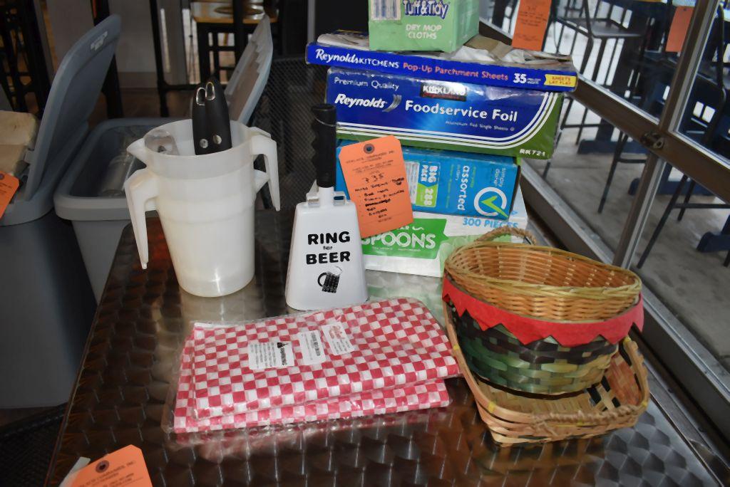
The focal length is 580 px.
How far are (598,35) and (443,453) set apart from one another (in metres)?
2.63

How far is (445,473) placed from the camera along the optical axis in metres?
0.68

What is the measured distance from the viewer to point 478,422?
75 centimetres

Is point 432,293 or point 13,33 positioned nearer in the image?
point 432,293

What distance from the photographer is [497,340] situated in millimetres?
699

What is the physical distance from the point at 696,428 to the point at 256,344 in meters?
1.48

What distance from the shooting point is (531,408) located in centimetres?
73

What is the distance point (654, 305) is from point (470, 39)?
1546 millimetres

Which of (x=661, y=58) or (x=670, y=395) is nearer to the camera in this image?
(x=670, y=395)

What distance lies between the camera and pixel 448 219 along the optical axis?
985 millimetres

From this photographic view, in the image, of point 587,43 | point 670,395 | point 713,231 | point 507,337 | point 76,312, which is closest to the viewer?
point 507,337

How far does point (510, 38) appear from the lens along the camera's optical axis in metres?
3.15

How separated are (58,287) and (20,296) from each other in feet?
0.27

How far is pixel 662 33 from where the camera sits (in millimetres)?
2412

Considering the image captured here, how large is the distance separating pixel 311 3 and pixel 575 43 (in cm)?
177

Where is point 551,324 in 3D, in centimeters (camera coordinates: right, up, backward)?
(21, -9, -65)

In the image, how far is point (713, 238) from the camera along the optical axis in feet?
7.65

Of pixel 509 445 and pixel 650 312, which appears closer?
pixel 509 445

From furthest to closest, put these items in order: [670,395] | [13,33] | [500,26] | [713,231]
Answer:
1. [13,33]
2. [500,26]
3. [713,231]
4. [670,395]

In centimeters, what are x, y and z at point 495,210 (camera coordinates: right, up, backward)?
(22, 6, -97)

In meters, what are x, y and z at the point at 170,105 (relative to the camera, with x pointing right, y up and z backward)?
(-1.34, 0.96, -3.96)

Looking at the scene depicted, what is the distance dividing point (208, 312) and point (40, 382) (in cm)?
90

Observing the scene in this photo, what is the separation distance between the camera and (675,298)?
2.23m
